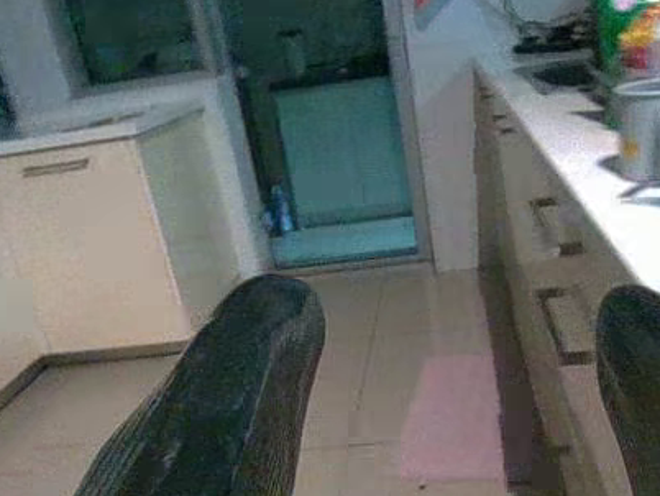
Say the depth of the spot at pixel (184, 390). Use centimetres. 7.1 cm from the camera.
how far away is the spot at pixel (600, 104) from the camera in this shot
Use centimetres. About 93.7 cm from the camera.
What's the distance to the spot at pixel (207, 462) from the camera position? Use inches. Approximately 2.5 in.
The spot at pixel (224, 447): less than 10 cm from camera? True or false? True
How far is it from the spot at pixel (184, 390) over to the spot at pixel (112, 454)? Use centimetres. My estimate is 0.9 cm.
